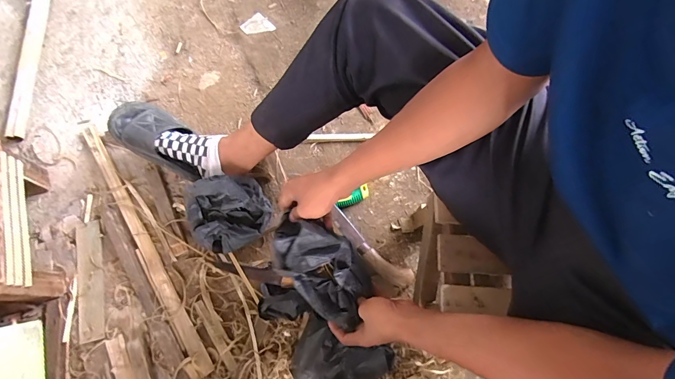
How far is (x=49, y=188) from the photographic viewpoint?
0.833m

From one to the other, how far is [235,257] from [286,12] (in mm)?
705

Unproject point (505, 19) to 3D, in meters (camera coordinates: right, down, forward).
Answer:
(0.175, -0.178, 0.358)

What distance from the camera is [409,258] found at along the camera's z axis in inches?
30.33

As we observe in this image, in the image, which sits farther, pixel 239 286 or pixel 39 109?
pixel 39 109

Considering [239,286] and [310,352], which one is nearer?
[310,352]

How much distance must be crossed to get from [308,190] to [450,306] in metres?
0.265

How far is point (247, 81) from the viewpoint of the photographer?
92.3cm

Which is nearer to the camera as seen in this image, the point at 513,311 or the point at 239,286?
the point at 513,311

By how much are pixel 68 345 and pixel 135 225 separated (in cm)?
27.2

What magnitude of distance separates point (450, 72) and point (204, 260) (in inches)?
24.14

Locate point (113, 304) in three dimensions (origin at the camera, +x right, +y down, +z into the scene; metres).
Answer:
(-0.487, 0.251, 0.755)

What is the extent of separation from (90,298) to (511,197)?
846mm

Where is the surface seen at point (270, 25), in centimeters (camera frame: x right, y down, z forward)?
(-18.9, -46.5, 97.0)

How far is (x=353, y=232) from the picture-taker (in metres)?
0.762

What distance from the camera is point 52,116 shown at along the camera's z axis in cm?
88.7

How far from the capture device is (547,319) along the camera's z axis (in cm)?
37.6

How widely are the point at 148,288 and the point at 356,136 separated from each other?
0.584 m

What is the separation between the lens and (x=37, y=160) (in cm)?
86.1

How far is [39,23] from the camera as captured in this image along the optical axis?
37.35 inches

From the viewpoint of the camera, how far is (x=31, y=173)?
795mm

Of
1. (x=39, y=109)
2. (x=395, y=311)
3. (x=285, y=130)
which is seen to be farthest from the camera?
(x=39, y=109)

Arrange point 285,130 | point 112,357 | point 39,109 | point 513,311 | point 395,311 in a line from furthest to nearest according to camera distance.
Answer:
point 39,109, point 112,357, point 285,130, point 395,311, point 513,311
